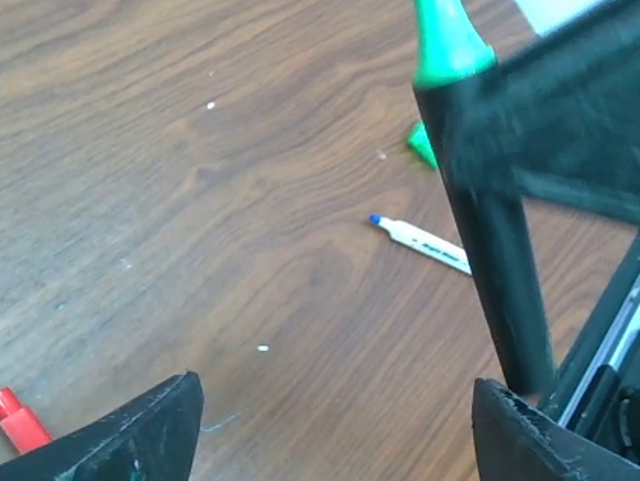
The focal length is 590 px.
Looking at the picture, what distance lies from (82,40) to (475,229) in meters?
0.272

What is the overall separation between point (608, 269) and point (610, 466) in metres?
0.469

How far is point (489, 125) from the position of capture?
105 millimetres

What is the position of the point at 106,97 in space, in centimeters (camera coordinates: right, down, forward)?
(-10.7, -7.1, 31.5)

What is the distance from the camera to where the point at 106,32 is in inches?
12.91

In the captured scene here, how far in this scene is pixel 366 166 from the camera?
39.3cm

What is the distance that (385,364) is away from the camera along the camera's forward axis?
1.132 ft

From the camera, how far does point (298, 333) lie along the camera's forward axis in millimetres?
322

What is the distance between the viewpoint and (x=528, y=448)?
0.316 feet

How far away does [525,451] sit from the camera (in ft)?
0.319

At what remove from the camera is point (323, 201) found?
0.364 metres

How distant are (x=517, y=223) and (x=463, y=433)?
10.90 inches

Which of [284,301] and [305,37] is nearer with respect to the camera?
[284,301]

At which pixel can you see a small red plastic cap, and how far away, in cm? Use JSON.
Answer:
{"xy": [17, 418], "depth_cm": 23.2}

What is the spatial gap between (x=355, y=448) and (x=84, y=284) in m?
0.162

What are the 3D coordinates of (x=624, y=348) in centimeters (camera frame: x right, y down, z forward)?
(25.9, 9.1, 47.8)

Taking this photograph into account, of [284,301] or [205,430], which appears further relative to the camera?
[284,301]

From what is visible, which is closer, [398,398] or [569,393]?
[398,398]

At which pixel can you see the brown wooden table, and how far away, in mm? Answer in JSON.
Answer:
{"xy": [99, 155], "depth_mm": 301}
